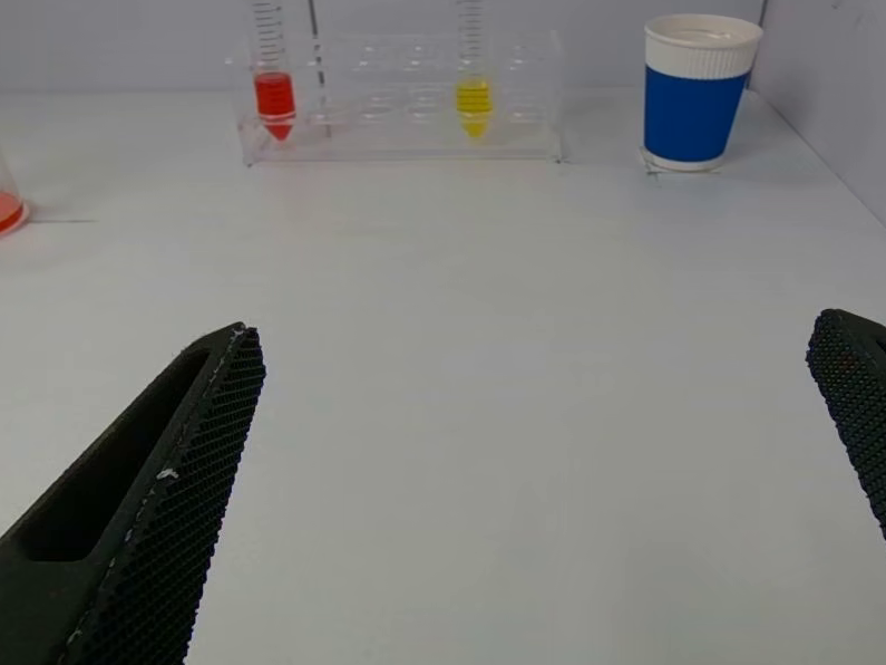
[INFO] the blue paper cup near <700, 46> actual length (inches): 4
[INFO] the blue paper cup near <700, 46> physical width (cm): 6
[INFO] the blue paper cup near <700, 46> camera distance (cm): 45
